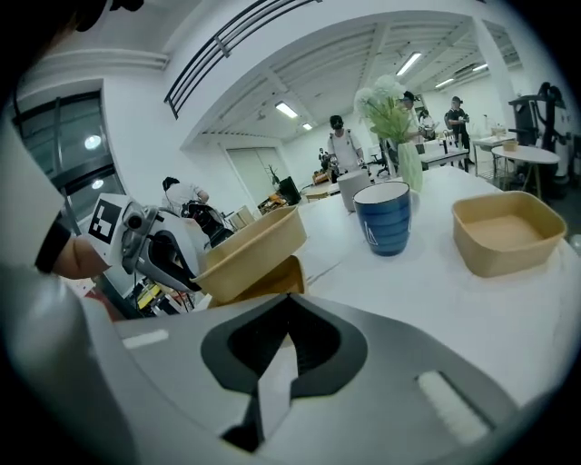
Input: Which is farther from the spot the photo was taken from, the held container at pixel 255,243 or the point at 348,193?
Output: The point at 348,193.
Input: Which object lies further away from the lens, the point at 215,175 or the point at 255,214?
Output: The point at 255,214.
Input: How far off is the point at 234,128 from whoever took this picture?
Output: Approx. 3.02 m.
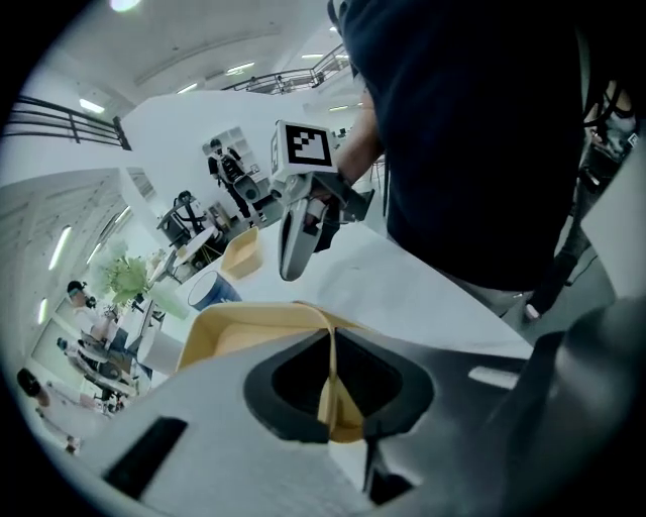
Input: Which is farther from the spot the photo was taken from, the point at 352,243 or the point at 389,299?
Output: The point at 352,243.
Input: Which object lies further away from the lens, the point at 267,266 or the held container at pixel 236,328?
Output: The point at 267,266.
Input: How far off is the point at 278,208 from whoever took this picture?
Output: Approx. 2.91 m.
